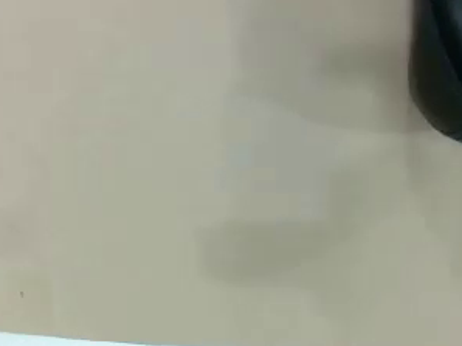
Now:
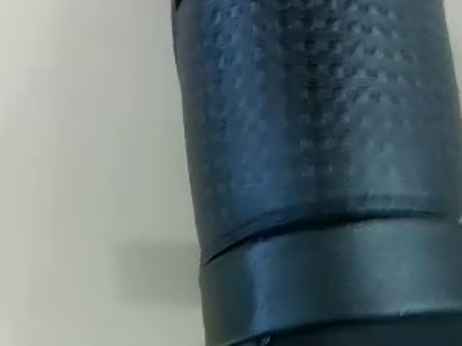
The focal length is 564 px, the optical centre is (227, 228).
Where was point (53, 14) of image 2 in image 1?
out of view
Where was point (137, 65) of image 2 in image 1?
out of view
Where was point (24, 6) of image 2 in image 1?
out of view
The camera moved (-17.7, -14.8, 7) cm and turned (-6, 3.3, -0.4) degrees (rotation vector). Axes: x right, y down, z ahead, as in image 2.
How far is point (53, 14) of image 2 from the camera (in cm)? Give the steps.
Same point in image 1: out of view, so can't triangulate
Depth by eye ~ 19.0 cm
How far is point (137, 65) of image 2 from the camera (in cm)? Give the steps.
Same point in image 1: out of view, so can't triangulate
Depth by eye ~ 19.6 cm
